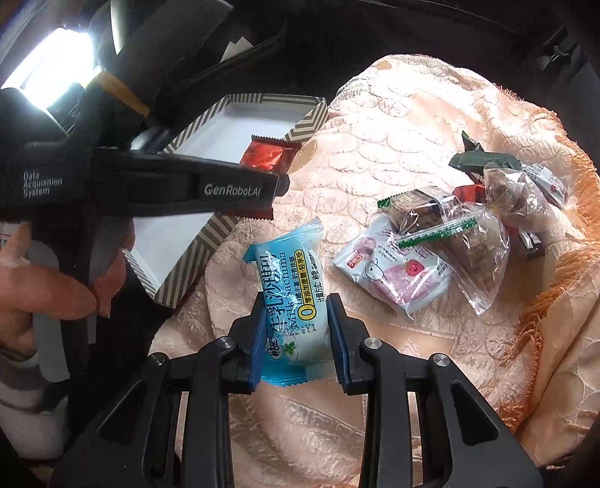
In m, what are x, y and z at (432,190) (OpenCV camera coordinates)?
(0.109, -0.044, 0.160)

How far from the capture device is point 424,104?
0.926ft

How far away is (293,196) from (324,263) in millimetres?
82

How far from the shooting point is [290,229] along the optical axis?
21.2 centimetres

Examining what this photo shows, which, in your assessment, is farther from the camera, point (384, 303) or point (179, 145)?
point (179, 145)

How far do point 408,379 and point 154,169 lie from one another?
10.8 cm

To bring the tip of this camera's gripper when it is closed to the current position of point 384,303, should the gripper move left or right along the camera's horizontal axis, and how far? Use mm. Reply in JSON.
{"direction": "right", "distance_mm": 65}

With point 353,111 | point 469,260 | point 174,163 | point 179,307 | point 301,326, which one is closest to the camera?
point 174,163

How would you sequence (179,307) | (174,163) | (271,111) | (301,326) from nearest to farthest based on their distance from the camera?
(174,163), (301,326), (179,307), (271,111)

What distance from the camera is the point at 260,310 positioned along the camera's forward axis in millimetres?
104

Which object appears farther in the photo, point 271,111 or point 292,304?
point 271,111

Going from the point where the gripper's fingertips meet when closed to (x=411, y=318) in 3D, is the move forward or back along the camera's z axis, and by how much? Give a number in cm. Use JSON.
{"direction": "forward", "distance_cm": 2.5}

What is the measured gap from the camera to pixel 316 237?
115mm

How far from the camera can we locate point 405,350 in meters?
0.14

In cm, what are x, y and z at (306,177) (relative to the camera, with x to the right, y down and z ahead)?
(1.0, -7.2, 23.9)

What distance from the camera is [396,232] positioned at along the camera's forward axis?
0.17 meters

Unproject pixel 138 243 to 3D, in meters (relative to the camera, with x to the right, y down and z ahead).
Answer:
(-0.235, -0.002, 0.285)

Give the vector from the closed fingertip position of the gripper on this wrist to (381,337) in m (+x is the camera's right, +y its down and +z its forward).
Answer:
(0.061, 0.031, 0.024)

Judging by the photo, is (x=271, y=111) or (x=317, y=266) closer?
(x=317, y=266)

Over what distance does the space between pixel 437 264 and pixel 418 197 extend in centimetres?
5.3

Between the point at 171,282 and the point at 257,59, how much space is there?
1.776 ft

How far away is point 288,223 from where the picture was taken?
21.5cm

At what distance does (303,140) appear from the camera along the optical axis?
10.88 inches

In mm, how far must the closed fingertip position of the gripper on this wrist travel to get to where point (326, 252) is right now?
71

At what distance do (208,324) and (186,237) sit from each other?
11.5 centimetres

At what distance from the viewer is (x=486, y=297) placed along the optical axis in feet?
0.40

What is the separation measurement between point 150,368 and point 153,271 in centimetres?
22.8
